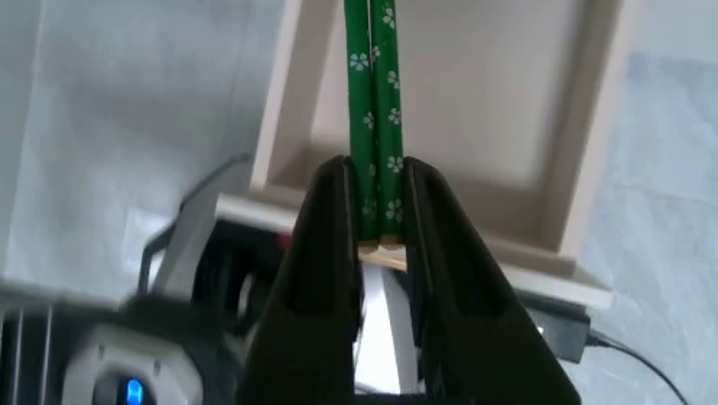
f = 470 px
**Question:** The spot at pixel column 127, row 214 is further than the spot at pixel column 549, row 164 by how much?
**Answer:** 522 millimeters.

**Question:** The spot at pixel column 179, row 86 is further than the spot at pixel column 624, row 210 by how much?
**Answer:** 153 millimeters.

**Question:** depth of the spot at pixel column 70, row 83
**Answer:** 1102 millimeters.

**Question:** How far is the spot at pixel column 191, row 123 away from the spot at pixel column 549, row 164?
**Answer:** 786 millimeters.

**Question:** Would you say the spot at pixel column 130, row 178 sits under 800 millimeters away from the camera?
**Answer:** No.

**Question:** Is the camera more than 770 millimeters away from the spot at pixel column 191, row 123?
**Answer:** Yes.

